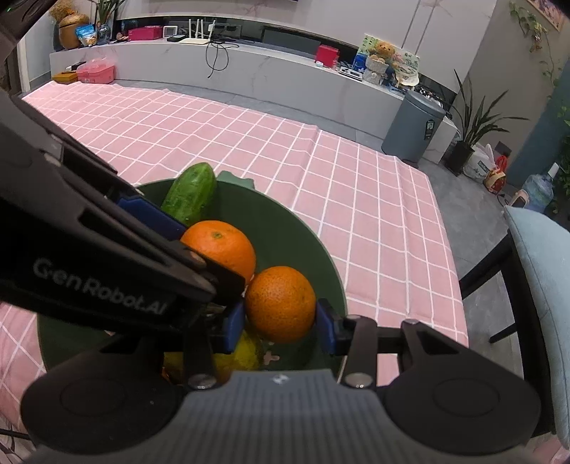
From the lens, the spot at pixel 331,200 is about 35.0 cm away.
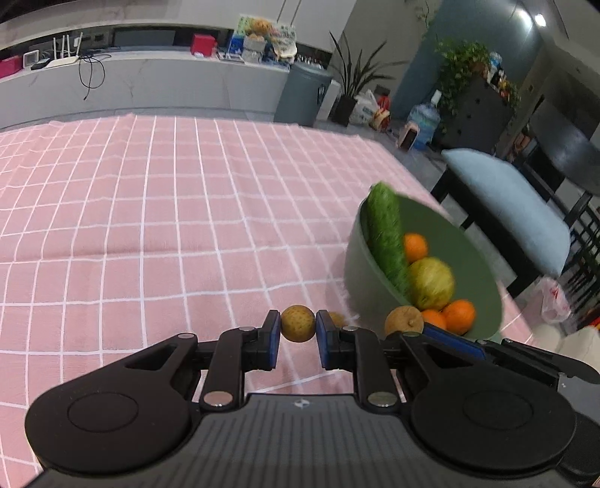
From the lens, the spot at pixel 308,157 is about 48.4 cm away.
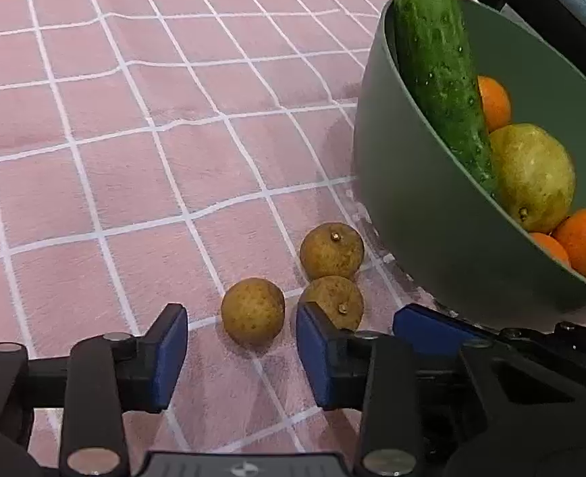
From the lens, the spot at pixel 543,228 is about 24.1 cm away.
